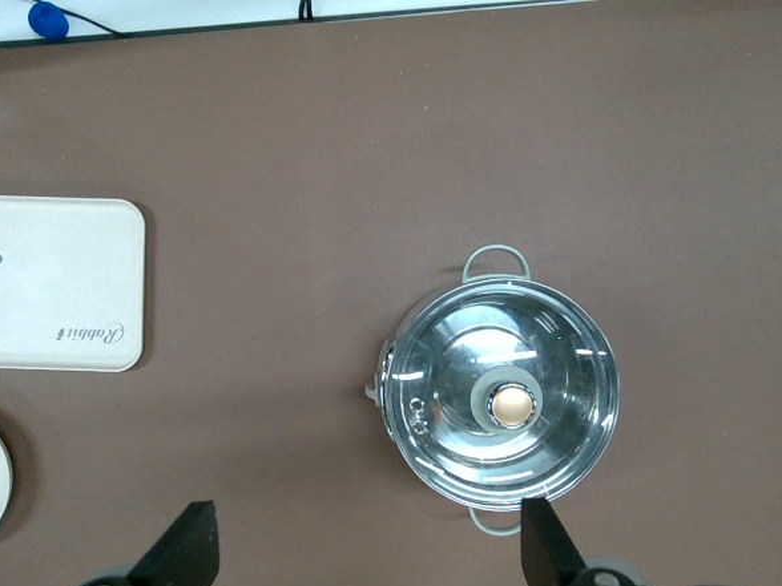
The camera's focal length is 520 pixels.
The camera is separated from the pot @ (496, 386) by 49.2 cm.
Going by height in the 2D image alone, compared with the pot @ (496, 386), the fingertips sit lower.
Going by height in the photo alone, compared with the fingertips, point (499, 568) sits lower.
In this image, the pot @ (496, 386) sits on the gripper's right.
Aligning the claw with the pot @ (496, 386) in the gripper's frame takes 10.3 cm to the right and 4.0 cm down.
